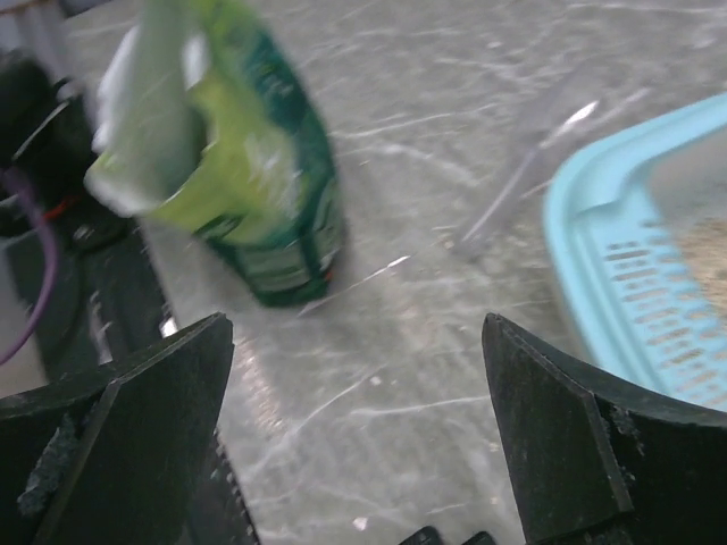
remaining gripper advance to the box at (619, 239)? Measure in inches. 4.9 inches
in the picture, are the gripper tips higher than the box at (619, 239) no
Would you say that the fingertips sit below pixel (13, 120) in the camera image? yes
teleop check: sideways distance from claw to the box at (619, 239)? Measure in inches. right 6.7 inches
